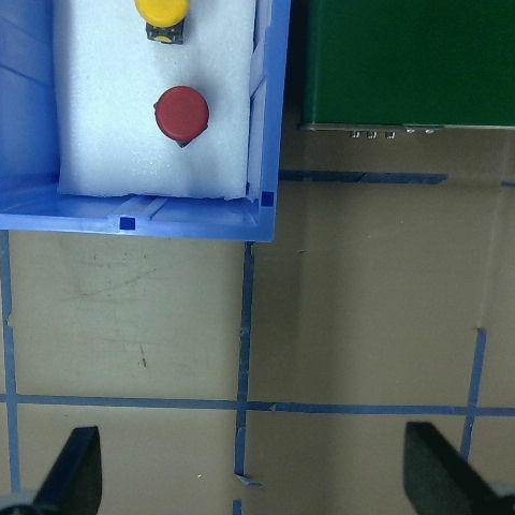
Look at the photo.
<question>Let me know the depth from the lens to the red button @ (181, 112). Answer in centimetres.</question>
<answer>Looks like 35.1 centimetres.</answer>
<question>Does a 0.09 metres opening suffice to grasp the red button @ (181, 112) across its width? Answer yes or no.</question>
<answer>yes</answer>
